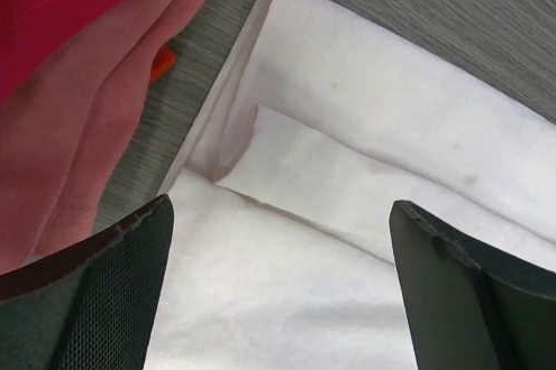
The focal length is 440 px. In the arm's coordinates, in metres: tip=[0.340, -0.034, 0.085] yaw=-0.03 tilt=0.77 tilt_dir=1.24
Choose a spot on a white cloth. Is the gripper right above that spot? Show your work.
White cloth: pixel (330, 120)
Going straight down, the gripper lands at: (254, 177)
Offset right in the image: about 0.043 m
Offset up in the image: about 0.023 m
Image right, in the arm's axes = (cos(yaw), sin(yaw)) = (cos(-0.03), sin(-0.03)) = (1.000, -0.030)
Image up, in the arm's axes = (-sin(yaw), cos(yaw)) = (0.030, 1.000)
Move = offset right * image right + offset up * image up = 0.043 * (1.000, -0.030) + 0.023 * (0.030, 1.000) = (0.044, 0.022) m
Target = tip + move = (0.340, -0.034) + (0.044, 0.022) = (0.384, -0.012) m
Distance to move = sqrt(0.044^2 + 0.022^2) = 0.049 m
Lined up (within 0.02 m)? 0.049 >= 0.02, so no
